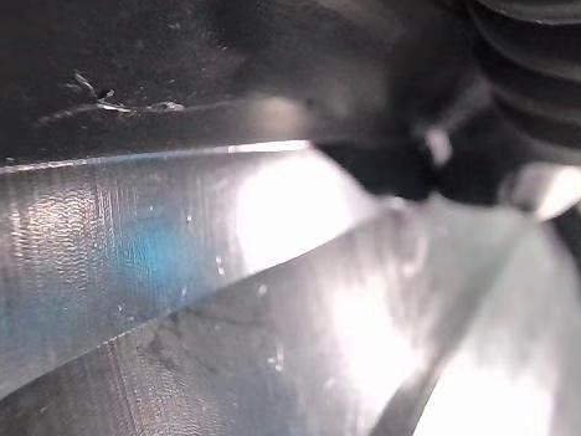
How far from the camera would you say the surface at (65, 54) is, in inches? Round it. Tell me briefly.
The surface at (65, 54) lies at roughly 2 inches from the camera.
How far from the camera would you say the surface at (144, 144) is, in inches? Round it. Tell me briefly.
The surface at (144, 144) lies at roughly 3 inches from the camera.
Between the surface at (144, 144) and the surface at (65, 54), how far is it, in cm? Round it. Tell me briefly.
Taking depth into account, the surface at (65, 54) and the surface at (144, 144) are 2 centimetres apart.
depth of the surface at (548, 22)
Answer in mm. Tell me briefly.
Measured from the camera, the surface at (548, 22) is 63 millimetres away.
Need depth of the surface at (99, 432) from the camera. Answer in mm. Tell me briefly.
The surface at (99, 432) sits 63 millimetres from the camera.
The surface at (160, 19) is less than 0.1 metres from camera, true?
Yes.
